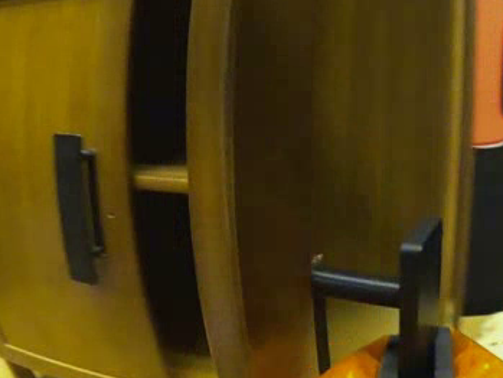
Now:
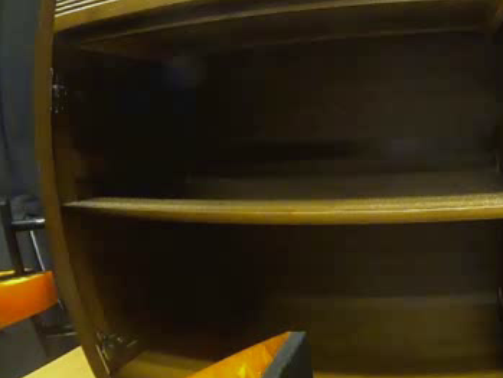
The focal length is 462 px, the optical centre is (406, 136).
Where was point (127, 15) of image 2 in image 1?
out of view
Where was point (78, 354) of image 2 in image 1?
out of view
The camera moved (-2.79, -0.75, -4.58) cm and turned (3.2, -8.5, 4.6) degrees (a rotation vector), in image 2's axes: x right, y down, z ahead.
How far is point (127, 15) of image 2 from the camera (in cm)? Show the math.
Match in image 1: out of view, so can't triangulate
Depth: about 43.3 cm
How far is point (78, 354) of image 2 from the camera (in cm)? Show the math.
Match in image 1: out of view, so can't triangulate
Depth: about 62.7 cm
